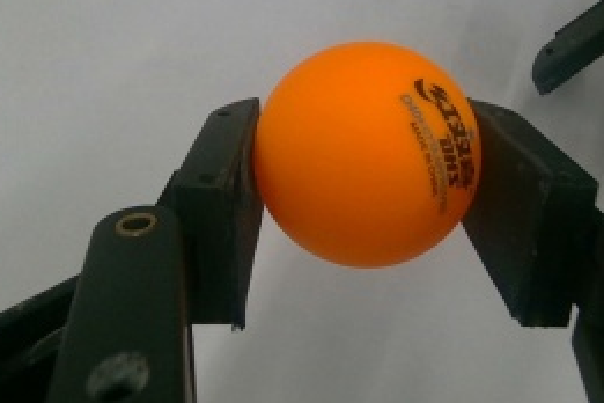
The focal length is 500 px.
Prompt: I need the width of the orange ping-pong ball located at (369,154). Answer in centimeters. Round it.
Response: 4 cm.

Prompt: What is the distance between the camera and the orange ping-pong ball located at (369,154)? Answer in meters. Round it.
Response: 0.08 m.

